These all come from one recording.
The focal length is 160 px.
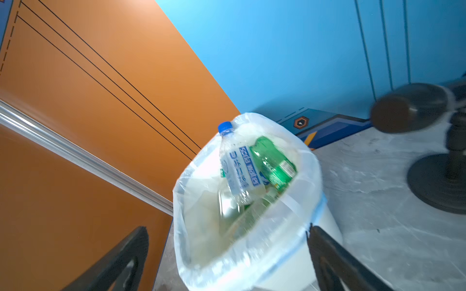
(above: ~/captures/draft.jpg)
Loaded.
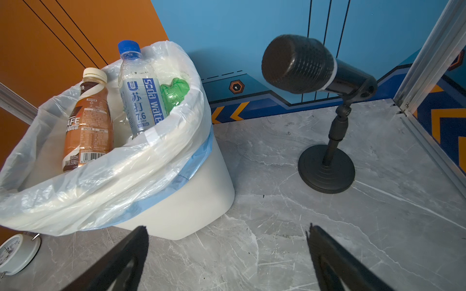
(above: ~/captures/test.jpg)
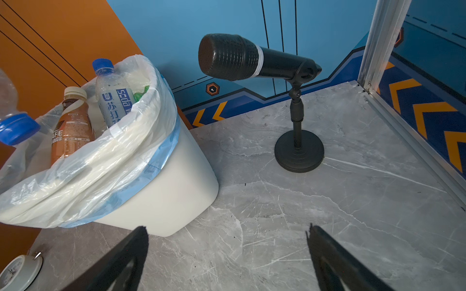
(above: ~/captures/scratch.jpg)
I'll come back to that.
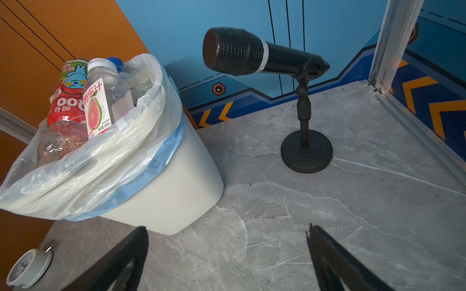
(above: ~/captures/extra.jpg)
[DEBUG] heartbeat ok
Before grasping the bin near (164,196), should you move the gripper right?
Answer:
no
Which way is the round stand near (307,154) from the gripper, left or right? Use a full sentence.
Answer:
Compared with the jaws, the round stand near (307,154) is off to the right.
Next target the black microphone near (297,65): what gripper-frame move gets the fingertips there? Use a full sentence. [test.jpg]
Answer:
The three-part move needed to put the fingertips on the black microphone near (297,65) is 5.6 cm to the right, 7.9 cm up and 7.6 cm forward.
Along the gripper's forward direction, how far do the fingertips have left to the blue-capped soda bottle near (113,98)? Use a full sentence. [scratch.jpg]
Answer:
Moving straight along its axis, the tool tip reaches the level of the blue-capped soda bottle near (113,98) after 22.7 cm.
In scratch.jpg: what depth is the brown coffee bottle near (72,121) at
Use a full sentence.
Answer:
Relative to the camera, the brown coffee bottle near (72,121) sits at a depth of 28.0 cm.
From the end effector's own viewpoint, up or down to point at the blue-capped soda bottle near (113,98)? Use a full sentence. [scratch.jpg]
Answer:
For the fingers to point right at the blue-capped soda bottle near (113,98), the wrist-cam view says move up.
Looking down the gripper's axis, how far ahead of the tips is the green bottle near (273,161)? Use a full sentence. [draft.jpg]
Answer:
The axial distance from the jaws to the green bottle near (273,161) is 21.4 cm.
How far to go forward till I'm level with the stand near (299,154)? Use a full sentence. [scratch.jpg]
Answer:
Along where the gripper points, the separation between its tips and the stand near (299,154) is 27.1 cm.
